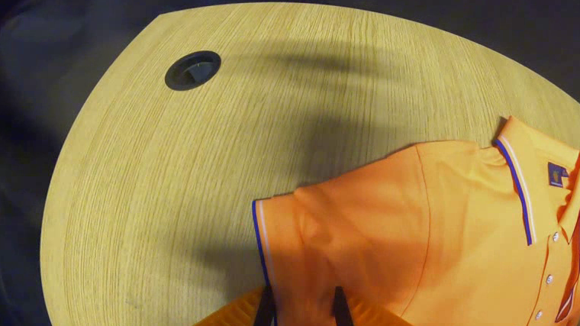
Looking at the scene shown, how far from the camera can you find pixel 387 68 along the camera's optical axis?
224mm

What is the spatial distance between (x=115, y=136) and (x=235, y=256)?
0.647ft

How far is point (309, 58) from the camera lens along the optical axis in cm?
23.2

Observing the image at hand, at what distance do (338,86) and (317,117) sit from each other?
0.044 meters

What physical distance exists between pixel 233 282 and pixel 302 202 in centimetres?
8.8

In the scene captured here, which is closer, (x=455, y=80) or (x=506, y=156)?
(x=506, y=156)

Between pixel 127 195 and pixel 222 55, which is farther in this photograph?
pixel 222 55

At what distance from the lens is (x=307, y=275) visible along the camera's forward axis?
0.460 ft

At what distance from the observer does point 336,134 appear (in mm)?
198

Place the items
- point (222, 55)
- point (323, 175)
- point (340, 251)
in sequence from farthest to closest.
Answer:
point (222, 55) > point (323, 175) > point (340, 251)

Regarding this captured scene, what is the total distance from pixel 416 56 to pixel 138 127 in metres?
0.316

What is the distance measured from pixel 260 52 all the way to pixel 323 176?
6.67 inches

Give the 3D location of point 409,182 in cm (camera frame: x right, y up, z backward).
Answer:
(9.0, -1.5, -16.7)

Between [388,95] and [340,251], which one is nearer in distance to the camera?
[340,251]

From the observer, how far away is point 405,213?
158 millimetres

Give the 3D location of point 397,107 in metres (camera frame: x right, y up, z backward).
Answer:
(0.098, 0.061, -0.206)

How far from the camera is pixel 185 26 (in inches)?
10.96

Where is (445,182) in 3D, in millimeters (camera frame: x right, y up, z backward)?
(123, -15, -165)

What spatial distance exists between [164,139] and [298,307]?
197mm

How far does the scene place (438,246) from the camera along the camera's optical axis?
147 millimetres

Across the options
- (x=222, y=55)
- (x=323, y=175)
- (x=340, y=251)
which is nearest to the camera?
(x=340, y=251)

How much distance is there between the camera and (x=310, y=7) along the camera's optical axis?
0.889 ft

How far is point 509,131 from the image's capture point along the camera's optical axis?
0.171 m
